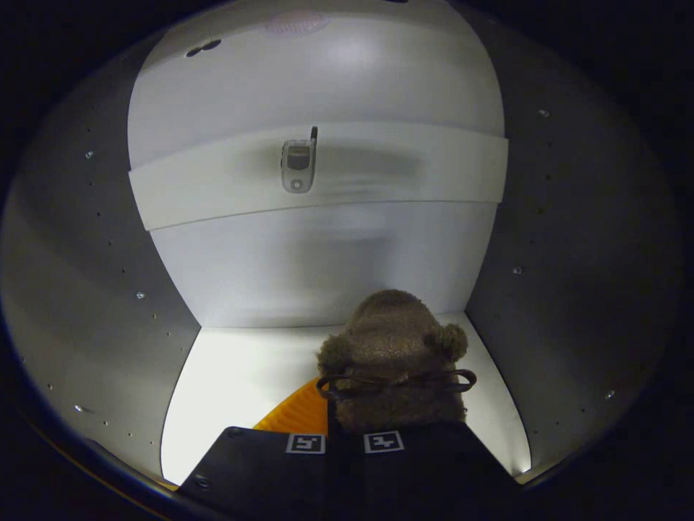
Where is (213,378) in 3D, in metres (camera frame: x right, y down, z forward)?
(-0.146, 0.146, 0.198)

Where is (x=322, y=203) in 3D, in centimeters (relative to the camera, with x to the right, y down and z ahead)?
(-2.0, -5.2, 18.3)

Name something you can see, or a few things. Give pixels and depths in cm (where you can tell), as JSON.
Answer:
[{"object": "shelf", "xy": [382, 174], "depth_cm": 17.2}, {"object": "brown plush slipper", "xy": [391, 354]}, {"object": "cabinet floor", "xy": [237, 383], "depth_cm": 19.6}]

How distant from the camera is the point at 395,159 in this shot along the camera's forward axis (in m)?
0.17

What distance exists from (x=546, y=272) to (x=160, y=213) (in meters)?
0.34

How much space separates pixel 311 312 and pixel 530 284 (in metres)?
0.22

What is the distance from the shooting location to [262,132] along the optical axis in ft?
0.48

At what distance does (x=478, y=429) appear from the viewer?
0.440 feet

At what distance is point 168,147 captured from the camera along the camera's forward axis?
13.6cm

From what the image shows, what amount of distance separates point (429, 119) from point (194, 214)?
21.7 cm

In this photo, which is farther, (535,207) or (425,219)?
(425,219)

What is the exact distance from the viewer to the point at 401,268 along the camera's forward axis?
0.744 ft

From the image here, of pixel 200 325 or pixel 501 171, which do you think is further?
pixel 200 325

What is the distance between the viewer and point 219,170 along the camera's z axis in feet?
0.52

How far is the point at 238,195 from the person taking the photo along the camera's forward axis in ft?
0.57

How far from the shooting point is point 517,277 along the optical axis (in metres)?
0.17

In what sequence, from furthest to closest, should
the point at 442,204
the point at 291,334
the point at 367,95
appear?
1. the point at 291,334
2. the point at 442,204
3. the point at 367,95
